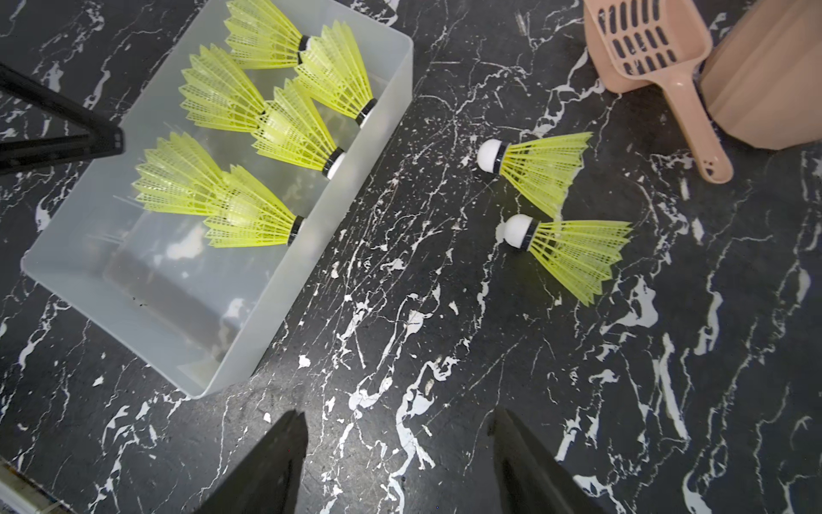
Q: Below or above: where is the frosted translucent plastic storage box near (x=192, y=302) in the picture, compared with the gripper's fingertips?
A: above
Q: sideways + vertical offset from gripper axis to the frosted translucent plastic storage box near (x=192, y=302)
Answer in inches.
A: 7.3 to the left / 2.3 down
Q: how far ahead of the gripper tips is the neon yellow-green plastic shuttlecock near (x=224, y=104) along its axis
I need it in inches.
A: 7.8
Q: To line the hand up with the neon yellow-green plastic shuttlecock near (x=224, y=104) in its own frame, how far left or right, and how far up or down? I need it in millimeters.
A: 144 to the left / 90 up
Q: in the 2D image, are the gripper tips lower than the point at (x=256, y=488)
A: no
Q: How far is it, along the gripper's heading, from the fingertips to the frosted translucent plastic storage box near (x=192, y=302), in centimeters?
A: 15.0
